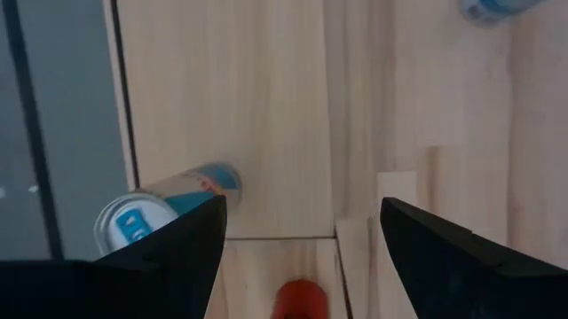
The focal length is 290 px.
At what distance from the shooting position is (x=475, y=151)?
0.300m

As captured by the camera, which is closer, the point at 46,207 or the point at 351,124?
the point at 351,124

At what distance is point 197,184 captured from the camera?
0.195 m

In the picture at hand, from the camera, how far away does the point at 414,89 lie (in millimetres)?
299

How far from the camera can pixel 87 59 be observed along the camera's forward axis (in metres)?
1.196

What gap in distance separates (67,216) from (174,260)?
1.576m

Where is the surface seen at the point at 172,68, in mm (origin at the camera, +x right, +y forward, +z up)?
(-109, 276, 91)

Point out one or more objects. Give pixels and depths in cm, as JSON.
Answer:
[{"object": "can", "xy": [164, 208], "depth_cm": 15.3}]

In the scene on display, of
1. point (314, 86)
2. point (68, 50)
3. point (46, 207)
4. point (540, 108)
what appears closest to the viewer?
point (314, 86)

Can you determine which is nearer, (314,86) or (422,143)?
(314,86)

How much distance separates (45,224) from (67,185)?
22.3 cm

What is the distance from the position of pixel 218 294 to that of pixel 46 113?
1.371 m

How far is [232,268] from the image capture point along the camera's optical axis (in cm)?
34.5

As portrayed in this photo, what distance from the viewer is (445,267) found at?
73mm

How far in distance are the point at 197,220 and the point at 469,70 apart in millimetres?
318

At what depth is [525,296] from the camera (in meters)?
0.052

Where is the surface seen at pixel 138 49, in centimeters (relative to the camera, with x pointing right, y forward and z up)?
(-14.4, 27.8, 11.1)

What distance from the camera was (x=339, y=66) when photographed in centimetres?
30.3
